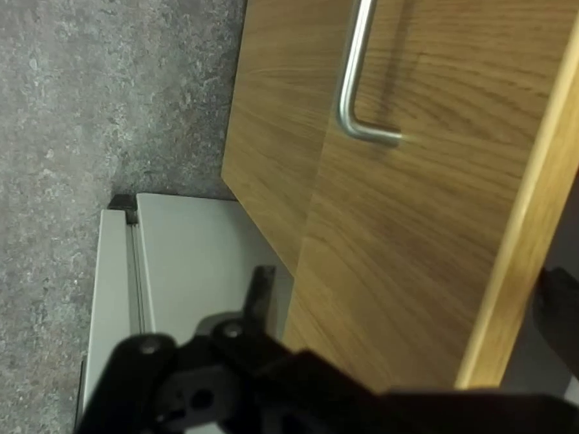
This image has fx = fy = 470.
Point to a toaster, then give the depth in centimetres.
I don't see the toaster anywhere in the frame.
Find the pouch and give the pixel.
I don't see the pouch anywhere in the frame.
